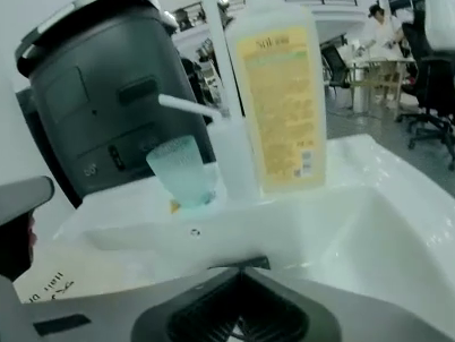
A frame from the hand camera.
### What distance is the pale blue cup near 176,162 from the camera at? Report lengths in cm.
Around 22.8 centimetres.

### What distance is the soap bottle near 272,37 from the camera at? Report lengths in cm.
Around 13.5 centimetres.

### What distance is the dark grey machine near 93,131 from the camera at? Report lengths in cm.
Around 40.3 centimetres.

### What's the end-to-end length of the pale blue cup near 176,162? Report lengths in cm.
Around 11.3 centimetres.

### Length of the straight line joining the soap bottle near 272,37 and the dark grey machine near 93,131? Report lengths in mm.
Around 553 millimetres.

